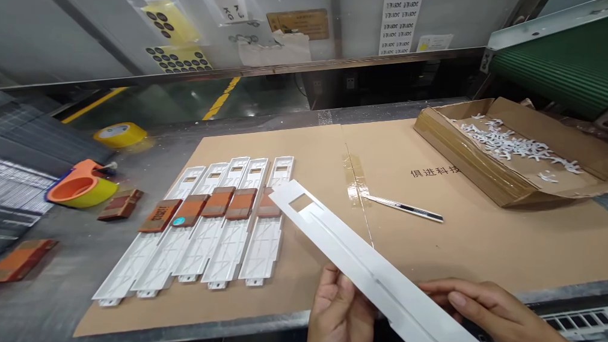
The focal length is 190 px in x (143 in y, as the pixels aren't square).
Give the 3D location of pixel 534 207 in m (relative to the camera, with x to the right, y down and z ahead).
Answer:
(0.445, 0.096, 0.310)

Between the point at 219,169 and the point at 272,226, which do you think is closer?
the point at 272,226

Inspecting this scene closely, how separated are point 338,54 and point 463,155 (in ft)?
1.606

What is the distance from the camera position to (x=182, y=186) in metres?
0.539

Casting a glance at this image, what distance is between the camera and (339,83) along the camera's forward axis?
0.816m

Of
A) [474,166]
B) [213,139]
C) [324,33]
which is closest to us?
[474,166]

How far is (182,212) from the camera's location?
458 mm

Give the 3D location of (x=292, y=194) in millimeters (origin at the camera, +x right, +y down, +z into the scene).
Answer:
(-13, 44, 293)

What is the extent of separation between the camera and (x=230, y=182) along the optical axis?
509 mm

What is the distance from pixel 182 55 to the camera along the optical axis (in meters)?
0.527

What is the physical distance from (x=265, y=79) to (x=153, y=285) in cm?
251.6

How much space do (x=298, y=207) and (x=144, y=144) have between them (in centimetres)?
69.4

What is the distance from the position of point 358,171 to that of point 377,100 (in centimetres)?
139.3

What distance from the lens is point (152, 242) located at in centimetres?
45.4

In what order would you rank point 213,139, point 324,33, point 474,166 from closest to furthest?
point 474,166 < point 324,33 < point 213,139

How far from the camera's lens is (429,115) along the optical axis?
429mm

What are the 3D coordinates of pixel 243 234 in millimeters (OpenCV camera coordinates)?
(-109, 157, 411)

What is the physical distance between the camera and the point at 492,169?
30.9cm

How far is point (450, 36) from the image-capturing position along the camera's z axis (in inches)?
15.86

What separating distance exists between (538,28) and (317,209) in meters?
0.752

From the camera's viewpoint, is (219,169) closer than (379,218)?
No

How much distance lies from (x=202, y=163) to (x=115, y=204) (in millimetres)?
201

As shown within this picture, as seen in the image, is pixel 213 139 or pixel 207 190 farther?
pixel 213 139
